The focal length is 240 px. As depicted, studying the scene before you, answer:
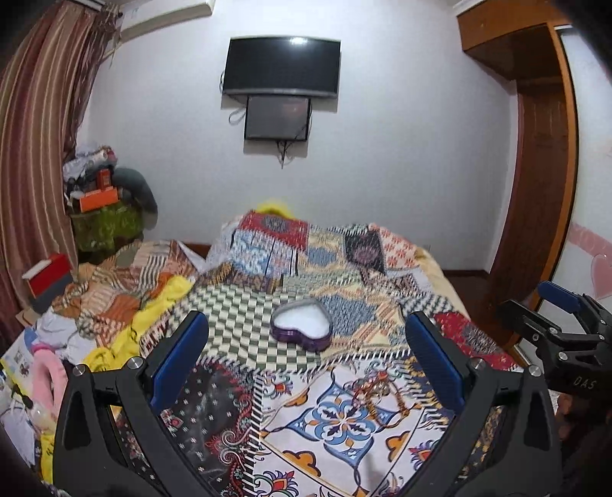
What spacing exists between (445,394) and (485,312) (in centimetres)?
196.5

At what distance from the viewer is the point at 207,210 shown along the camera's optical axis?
5.062ft

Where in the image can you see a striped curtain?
(34,153)

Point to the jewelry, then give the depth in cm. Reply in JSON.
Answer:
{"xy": [377, 398], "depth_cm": 22.9}

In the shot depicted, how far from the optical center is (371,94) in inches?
51.04

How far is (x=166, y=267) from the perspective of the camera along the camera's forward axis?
89.9cm

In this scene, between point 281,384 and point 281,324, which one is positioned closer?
point 281,384

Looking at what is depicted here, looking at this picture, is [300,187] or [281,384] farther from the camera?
[300,187]

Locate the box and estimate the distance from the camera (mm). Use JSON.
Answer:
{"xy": [301, 324], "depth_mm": 367}

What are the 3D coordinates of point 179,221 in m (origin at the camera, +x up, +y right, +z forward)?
(0.185, -0.943, 1.553)

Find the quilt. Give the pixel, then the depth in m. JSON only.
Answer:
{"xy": [245, 317], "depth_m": 0.383}

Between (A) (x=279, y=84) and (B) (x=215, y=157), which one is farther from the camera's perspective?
(B) (x=215, y=157)

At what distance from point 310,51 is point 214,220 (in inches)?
52.69

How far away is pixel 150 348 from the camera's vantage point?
0.32m

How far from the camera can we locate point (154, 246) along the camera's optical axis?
97.0cm

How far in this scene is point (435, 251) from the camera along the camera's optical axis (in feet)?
5.83

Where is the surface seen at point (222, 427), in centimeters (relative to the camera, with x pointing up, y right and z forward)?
(-20.1, -9.4, 19.1)

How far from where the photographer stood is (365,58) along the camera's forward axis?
1.19 meters

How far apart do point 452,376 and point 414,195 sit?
1.74 m

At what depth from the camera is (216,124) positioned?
132.3 centimetres

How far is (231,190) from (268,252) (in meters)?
0.97
